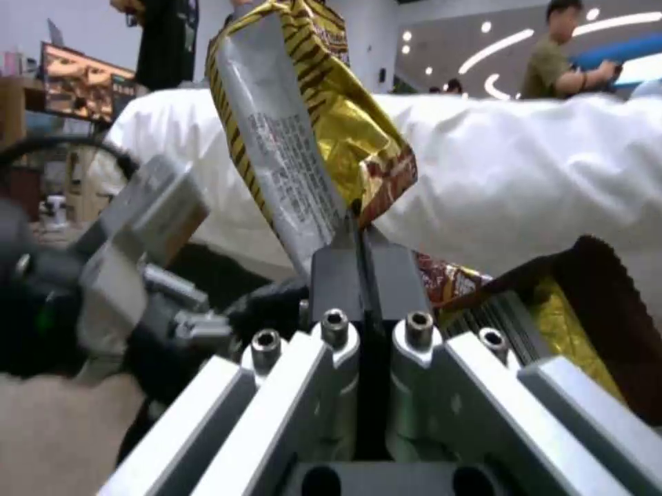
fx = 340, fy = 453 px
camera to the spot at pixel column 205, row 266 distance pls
563 mm.
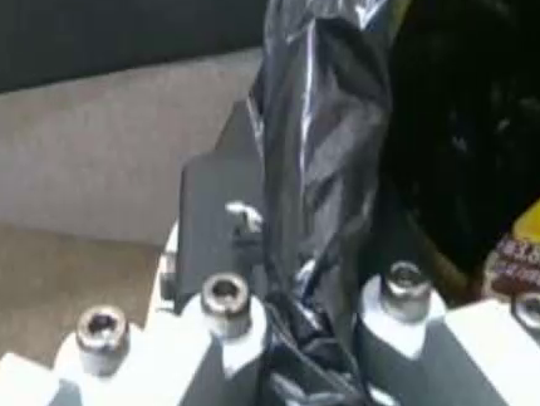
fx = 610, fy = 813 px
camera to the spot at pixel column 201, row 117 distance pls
328 mm.
